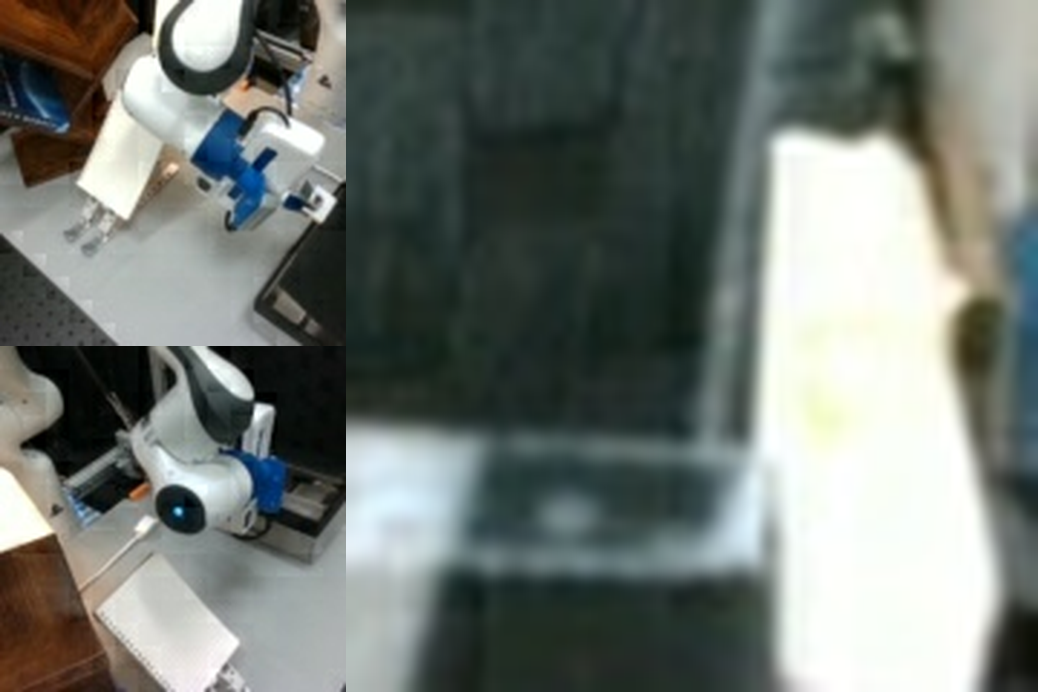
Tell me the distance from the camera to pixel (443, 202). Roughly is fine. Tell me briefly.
Depth: 42 cm.
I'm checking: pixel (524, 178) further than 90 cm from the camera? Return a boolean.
False
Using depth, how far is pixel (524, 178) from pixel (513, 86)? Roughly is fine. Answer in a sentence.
My estimate is 3 cm.
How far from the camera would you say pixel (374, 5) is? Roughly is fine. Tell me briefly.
Estimated at 38 cm.
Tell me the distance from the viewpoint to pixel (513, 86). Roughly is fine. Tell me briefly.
About 41 cm.
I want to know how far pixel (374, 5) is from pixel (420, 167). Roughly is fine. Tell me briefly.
roughly 4 cm
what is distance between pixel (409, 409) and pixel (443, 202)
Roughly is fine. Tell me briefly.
~7 cm
